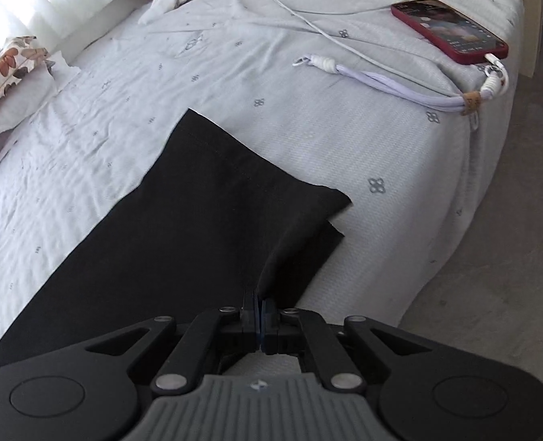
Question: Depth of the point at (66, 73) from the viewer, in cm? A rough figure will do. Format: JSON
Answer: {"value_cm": 91}

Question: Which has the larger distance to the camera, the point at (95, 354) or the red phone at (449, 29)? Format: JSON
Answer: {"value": "red phone at (449, 29)"}

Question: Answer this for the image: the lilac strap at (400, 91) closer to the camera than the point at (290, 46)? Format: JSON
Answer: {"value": true}

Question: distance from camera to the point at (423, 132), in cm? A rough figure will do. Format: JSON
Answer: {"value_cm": 19}

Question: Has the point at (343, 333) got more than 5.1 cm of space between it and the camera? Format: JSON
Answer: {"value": true}

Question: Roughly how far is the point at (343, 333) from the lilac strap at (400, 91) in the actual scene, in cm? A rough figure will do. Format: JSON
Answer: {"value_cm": 20}

